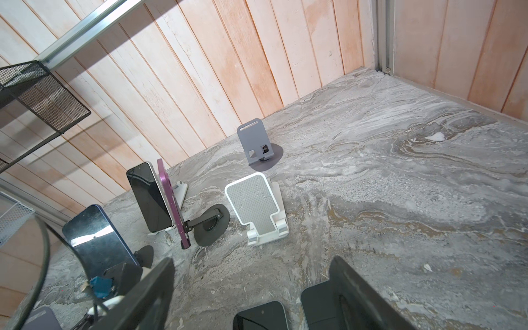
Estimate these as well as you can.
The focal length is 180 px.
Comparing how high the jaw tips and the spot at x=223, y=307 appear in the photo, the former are higher.
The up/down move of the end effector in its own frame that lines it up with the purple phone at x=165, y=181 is 0.057 metres down.
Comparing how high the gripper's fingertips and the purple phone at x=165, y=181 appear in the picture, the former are lower.
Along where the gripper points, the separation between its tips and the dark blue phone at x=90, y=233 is 0.189 metres.
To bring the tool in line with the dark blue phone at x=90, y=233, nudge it left.
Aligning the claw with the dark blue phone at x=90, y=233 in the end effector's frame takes 0.290 metres left and 0.174 metres down.
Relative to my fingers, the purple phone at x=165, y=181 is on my left.
